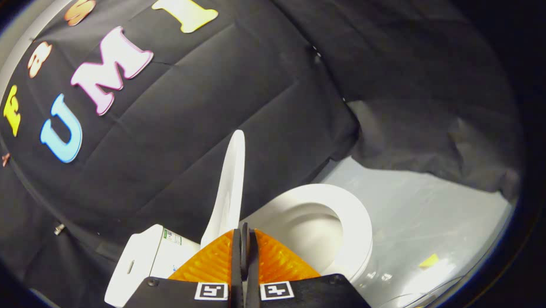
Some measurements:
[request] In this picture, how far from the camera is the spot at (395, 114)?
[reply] The spot at (395, 114) has a depth from the camera of 62.1 centimeters.
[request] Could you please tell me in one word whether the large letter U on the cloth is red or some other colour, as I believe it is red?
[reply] Blue
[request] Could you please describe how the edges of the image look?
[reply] Dark and curved, like a fisheye view
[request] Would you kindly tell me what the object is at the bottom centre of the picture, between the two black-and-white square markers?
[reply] It is the gripper, with orange fingers on either side of a dark centre.
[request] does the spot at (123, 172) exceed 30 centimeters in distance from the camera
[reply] Yes.
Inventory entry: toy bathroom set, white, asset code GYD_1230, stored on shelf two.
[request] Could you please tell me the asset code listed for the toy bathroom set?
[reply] GYD_1230
